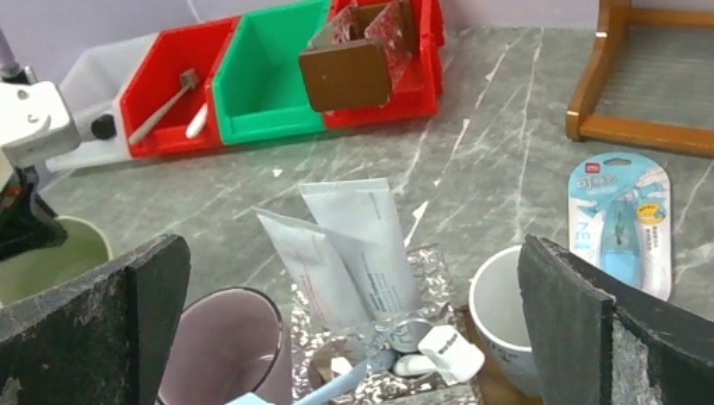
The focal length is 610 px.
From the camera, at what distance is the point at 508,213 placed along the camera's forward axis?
0.52 meters

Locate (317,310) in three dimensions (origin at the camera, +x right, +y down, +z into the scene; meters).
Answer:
(-0.024, 0.065, 0.373)

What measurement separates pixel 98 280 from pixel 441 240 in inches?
17.06

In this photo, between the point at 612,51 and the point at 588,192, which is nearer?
the point at 588,192

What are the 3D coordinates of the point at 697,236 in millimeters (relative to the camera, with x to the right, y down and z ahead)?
(259, 26, 453)

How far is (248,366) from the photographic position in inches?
18.07

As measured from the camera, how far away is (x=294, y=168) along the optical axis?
64.8cm

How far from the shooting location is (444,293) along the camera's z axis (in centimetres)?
36.2

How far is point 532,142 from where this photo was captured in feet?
1.87

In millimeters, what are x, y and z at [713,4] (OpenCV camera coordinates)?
(351, -194, 577)

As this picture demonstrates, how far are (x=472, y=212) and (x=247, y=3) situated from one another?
54.8 cm

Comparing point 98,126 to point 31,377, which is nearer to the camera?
point 31,377

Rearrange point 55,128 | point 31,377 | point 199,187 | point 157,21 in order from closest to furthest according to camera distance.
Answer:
point 31,377 → point 55,128 → point 199,187 → point 157,21

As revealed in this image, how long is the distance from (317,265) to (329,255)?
0.046ft

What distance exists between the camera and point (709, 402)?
65 mm

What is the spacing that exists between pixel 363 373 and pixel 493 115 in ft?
1.13

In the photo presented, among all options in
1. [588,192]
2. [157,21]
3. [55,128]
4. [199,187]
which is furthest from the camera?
[157,21]

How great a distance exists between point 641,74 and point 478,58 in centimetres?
17.7

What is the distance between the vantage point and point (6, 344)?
83 mm

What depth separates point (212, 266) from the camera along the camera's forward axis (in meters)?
0.59

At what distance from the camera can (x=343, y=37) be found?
64.2 cm

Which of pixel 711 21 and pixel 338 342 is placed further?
pixel 711 21

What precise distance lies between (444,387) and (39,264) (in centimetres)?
35.6
